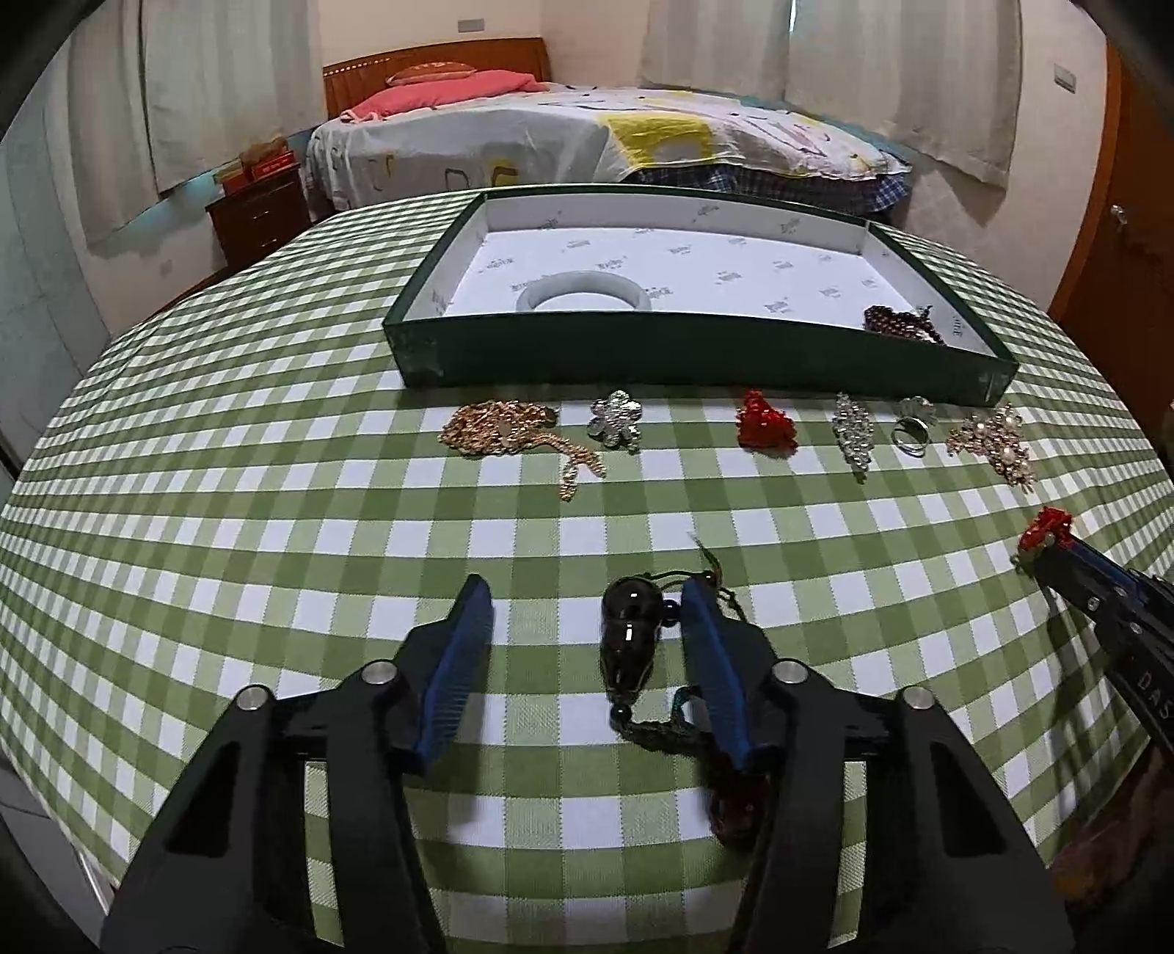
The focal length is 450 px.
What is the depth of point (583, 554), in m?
0.139
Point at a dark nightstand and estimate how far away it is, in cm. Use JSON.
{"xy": [254, 220], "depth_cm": 135.4}
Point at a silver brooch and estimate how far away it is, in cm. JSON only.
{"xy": [613, 425], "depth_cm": 16.6}
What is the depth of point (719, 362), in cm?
17.9
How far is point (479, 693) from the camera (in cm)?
11.0
